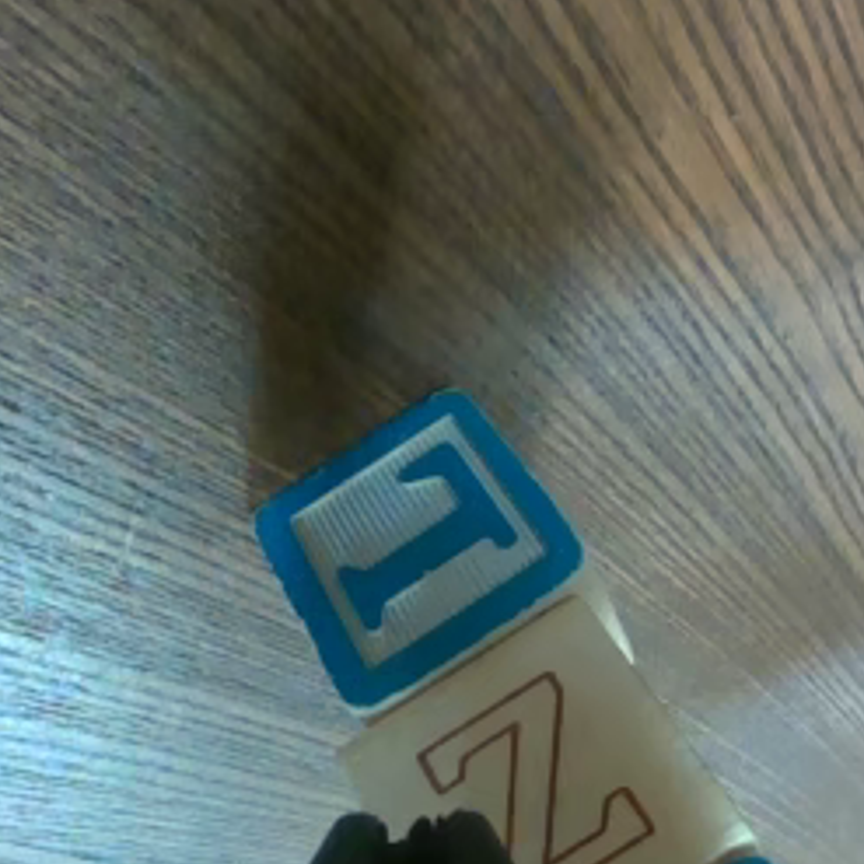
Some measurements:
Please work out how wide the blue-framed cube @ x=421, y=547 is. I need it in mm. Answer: Somewhere near 29 millimeters.
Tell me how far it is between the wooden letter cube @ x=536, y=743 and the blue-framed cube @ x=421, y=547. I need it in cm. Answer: About 2.4 centimeters, straight-line.
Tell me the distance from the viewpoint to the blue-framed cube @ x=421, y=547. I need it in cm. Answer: 12.0 centimeters.
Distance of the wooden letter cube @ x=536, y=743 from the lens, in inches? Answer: Somewhere near 4.2 inches.
